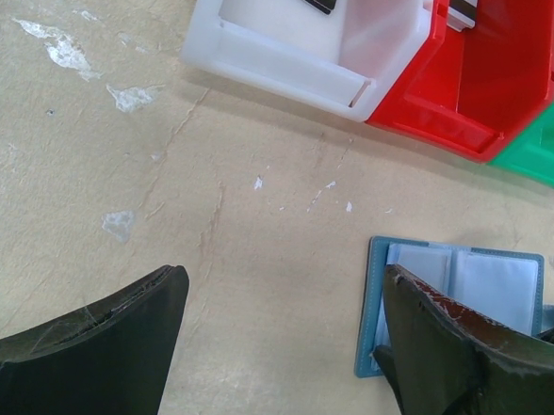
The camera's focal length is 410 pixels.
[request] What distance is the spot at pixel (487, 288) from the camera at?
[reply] Estimated at 34.5 centimetres.
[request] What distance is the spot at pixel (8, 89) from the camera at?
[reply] Estimated at 20.4 centimetres.
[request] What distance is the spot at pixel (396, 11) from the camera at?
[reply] Estimated at 23.2 centimetres.
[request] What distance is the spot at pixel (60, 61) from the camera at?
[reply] Estimated at 21.3 centimetres.
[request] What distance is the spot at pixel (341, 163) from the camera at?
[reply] Estimated at 28.6 centimetres.
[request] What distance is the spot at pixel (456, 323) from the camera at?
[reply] Estimated at 8.7 centimetres.
